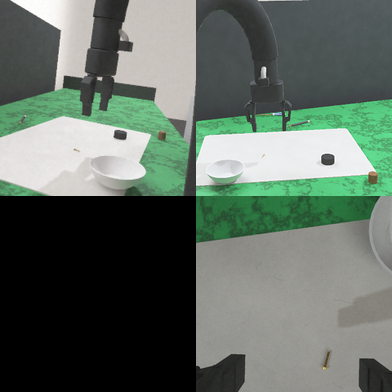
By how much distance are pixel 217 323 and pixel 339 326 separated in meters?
0.148

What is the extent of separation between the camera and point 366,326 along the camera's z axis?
0.259 metres

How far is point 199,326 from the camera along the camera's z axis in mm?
273

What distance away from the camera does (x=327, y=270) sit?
0.261 meters

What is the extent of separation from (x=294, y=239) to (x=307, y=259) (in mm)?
28

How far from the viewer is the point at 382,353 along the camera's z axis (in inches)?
10.18

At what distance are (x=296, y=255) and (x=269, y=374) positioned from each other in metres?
0.147

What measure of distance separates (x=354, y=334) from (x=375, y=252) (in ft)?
0.323

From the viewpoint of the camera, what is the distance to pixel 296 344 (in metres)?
0.265

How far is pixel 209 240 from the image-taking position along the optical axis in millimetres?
272

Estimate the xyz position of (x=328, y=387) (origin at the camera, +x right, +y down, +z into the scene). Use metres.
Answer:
(0.042, 0.111, 0.264)

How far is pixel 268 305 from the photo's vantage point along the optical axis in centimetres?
26.6

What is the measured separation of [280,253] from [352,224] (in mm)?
90

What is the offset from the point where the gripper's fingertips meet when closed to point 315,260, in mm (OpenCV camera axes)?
(20, -95, 101)

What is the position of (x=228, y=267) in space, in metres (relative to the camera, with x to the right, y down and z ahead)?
(-0.079, -0.032, 0.269)

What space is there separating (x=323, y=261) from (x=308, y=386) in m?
0.150

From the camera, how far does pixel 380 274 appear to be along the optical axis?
25.7 centimetres

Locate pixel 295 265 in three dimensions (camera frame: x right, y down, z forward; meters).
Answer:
(0.002, -0.034, 0.263)

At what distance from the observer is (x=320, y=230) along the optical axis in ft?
0.853
